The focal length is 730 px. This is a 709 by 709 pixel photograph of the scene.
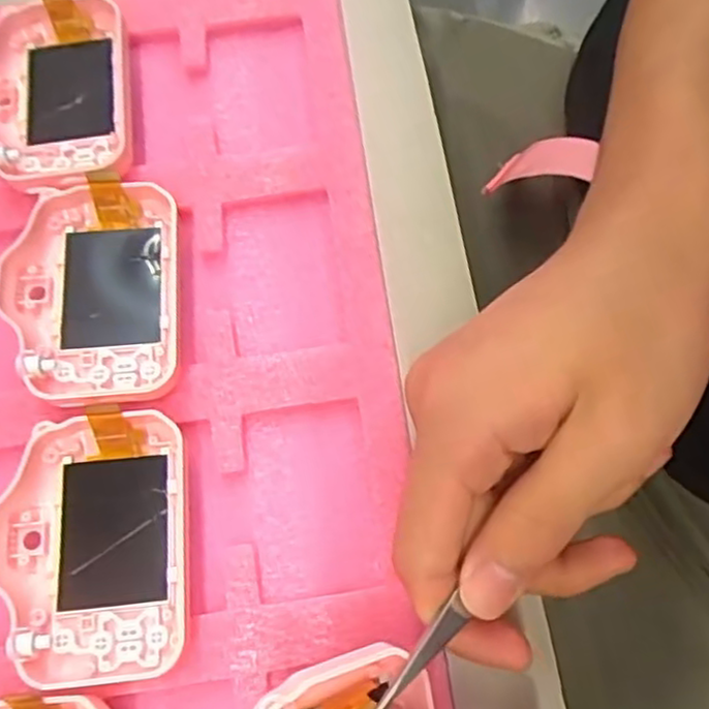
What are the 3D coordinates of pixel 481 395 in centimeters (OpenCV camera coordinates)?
(3.4, 1.1, 19.6)

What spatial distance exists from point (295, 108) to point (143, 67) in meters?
0.071

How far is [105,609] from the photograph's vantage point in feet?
0.777

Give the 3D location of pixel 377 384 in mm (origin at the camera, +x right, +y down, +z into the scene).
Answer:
(9, 11, 263)

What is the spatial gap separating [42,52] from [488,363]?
0.239m

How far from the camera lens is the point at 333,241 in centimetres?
28.6

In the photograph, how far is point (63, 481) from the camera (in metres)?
0.253

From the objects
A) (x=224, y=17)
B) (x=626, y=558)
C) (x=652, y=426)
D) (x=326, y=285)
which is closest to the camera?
(x=652, y=426)

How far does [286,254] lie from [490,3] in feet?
4.067

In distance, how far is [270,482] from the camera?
0.261 metres

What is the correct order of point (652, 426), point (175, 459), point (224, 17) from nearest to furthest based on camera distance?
point (652, 426) → point (175, 459) → point (224, 17)

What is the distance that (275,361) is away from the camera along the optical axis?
0.267 meters

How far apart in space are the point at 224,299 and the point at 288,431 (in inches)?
2.28

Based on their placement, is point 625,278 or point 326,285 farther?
point 326,285

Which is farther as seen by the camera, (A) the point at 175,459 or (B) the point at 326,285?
(B) the point at 326,285

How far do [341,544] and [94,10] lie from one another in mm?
238

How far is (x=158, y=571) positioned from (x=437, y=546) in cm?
9.7

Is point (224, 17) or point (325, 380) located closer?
point (325, 380)

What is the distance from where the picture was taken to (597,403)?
19.2cm

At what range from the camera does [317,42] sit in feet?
1.027

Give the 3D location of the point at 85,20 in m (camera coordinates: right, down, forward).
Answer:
(-0.111, -0.138, 0.310)

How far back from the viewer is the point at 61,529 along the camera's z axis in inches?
9.76

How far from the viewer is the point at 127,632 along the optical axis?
23.4 centimetres
